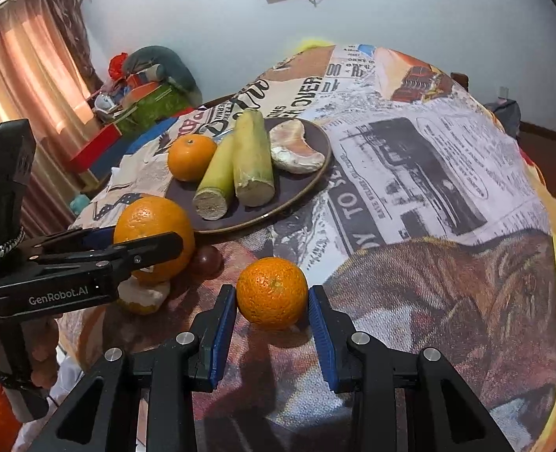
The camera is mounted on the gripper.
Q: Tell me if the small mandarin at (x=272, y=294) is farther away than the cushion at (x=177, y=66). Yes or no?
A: No
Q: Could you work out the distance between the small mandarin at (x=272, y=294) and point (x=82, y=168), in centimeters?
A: 120.9 centimeters
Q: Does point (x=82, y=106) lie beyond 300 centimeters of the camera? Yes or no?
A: No
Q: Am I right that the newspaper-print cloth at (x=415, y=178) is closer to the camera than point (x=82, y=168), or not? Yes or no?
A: Yes
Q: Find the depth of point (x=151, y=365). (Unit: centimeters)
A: 6.3 centimeters
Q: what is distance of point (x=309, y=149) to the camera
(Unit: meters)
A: 0.231 meters
